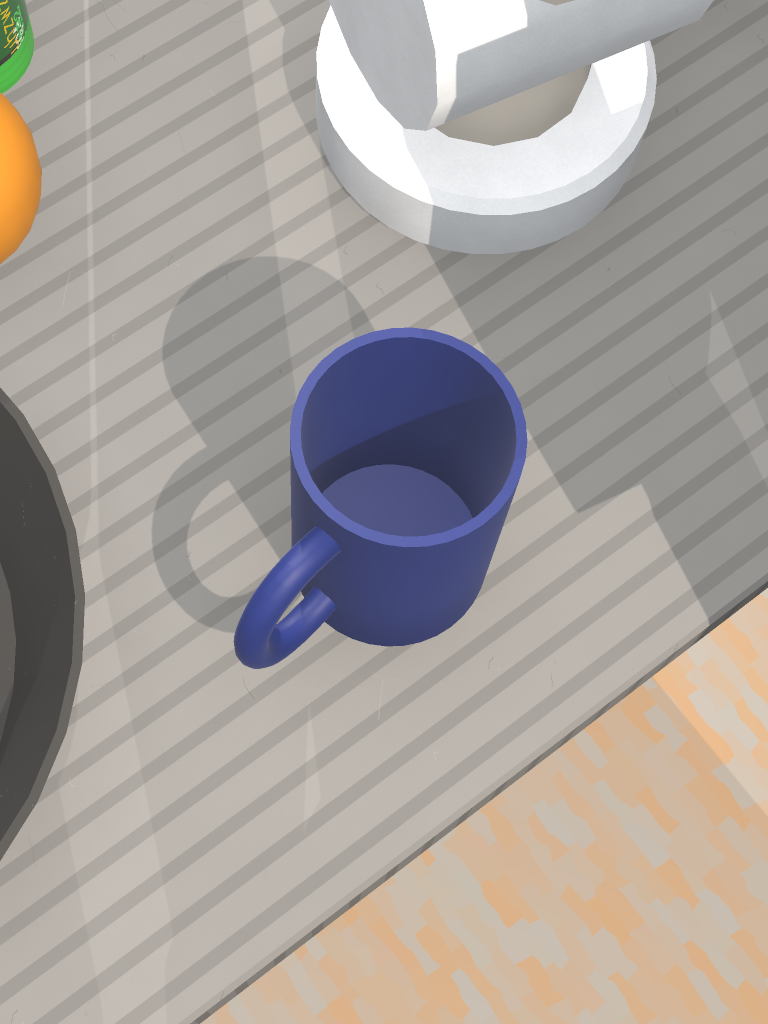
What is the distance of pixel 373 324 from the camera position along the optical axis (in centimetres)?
56.5

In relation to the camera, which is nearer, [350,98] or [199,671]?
[199,671]

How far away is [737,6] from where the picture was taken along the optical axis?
0.619 metres

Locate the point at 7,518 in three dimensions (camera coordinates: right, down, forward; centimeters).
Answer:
(-12.0, 0.2, 51.6)

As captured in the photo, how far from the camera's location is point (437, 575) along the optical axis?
0.459 metres

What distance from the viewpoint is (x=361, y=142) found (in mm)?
550

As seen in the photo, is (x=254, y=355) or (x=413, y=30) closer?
(x=413, y=30)

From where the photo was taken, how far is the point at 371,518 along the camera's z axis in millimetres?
536

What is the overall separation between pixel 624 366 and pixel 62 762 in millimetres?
233

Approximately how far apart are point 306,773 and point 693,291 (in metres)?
0.220

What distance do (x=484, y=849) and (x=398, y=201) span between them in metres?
0.740

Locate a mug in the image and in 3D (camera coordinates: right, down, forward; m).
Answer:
[390,471], at (0.002, -0.014, 0.542)

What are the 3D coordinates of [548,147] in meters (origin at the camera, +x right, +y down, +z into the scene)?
(0.056, -0.125, 0.552)

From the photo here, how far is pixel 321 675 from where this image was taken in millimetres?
521

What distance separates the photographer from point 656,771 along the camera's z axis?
1.225m

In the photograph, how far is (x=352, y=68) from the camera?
559 millimetres

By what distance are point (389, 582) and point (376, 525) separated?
7.6 cm

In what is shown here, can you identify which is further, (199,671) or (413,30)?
(199,671)
